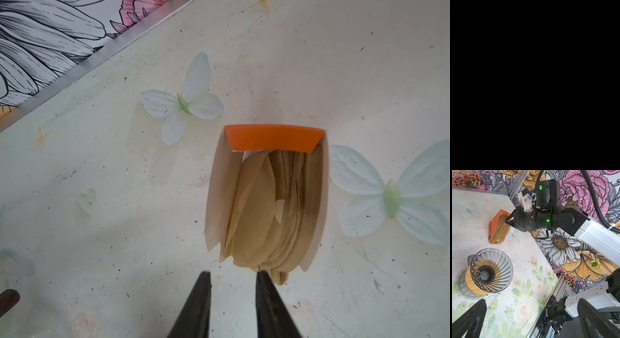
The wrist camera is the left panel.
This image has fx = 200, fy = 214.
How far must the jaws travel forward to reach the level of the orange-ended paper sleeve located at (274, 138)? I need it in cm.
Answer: The gripper's remaining advance to be level with the orange-ended paper sleeve located at (274, 138) is 4.4 centimeters.
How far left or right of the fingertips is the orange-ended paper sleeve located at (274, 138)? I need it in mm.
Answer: Compared with the fingertips, the orange-ended paper sleeve located at (274, 138) sits off to the side by 24 millimeters right.
